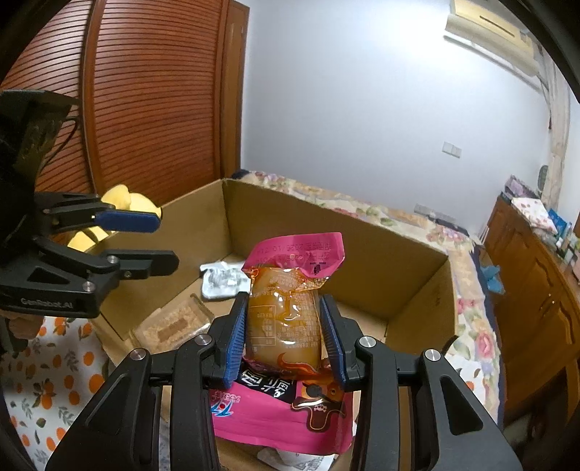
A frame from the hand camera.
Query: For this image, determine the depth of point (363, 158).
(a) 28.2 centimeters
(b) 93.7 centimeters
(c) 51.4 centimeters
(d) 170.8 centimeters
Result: (d) 170.8 centimeters
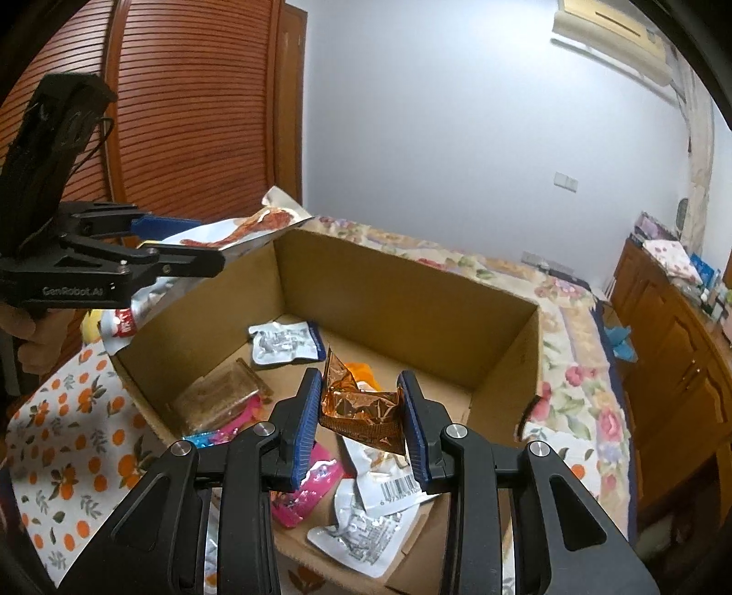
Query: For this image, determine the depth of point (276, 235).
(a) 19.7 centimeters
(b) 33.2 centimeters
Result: (a) 19.7 centimeters
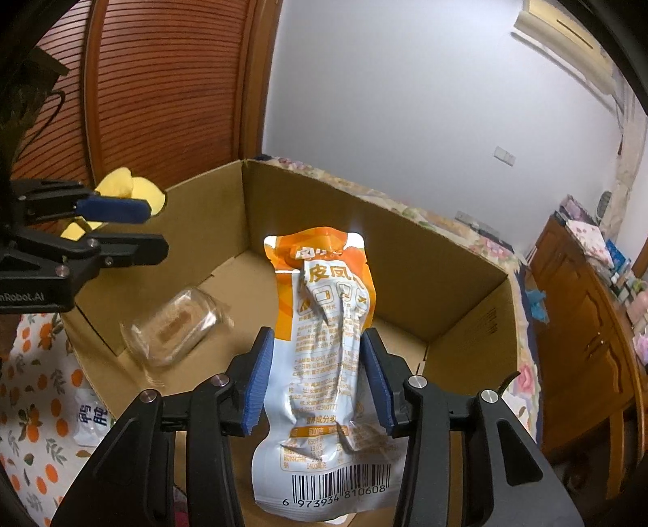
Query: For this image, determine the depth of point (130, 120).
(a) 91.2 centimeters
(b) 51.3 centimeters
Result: (b) 51.3 centimeters
